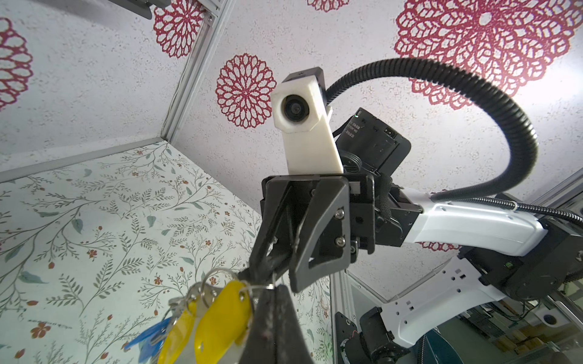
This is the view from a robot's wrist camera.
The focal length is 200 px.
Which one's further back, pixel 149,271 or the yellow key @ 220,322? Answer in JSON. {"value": "pixel 149,271"}
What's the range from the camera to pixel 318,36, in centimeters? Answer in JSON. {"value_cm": 56.9}
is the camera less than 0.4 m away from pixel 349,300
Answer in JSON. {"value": false}
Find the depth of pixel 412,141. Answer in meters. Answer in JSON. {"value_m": 0.600}
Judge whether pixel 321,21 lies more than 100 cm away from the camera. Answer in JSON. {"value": false}
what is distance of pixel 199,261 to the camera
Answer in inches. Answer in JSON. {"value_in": 17.7}
